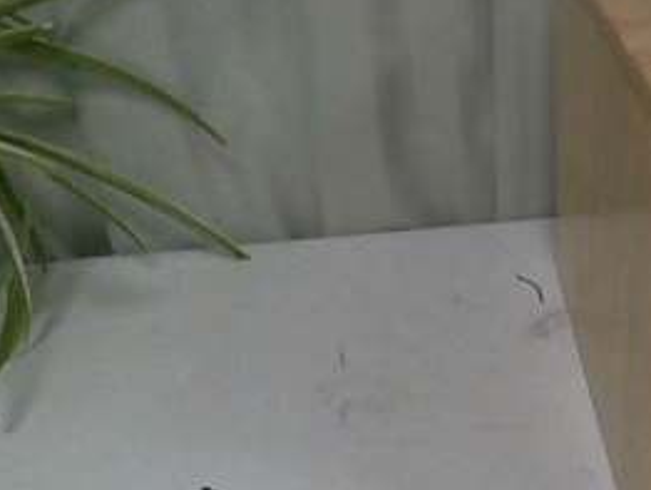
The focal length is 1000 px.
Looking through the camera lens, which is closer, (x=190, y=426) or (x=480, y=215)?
(x=190, y=426)

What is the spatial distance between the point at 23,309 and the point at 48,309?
0.102 feet

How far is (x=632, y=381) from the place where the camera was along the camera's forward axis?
1.225 ft

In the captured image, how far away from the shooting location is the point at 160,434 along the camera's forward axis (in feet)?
1.662

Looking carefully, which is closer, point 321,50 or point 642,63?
point 642,63

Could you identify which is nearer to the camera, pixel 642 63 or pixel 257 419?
pixel 642 63

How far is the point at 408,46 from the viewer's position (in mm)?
590

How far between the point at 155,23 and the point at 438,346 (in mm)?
243

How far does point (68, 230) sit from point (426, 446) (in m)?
0.293

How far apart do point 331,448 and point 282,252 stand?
0.197 meters

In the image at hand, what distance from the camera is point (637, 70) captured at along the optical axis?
331 millimetres

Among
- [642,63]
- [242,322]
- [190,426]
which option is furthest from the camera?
[242,322]

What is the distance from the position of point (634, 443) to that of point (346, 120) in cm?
30.0

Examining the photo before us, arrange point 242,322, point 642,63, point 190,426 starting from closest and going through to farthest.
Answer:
point 642,63 < point 190,426 < point 242,322

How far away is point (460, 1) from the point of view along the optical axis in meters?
0.576

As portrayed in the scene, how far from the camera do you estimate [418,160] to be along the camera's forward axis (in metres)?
0.628

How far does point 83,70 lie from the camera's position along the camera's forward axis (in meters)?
0.599

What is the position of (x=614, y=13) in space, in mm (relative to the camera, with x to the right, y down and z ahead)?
(114, -92, 383)

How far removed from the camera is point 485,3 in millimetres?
575

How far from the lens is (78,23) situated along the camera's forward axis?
58.6 cm

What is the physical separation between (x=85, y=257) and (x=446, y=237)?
0.230m

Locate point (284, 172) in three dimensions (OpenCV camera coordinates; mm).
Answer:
(-24, -45, 635)

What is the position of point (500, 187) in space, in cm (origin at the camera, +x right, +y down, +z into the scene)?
(11.2, -3.7, 63.0)
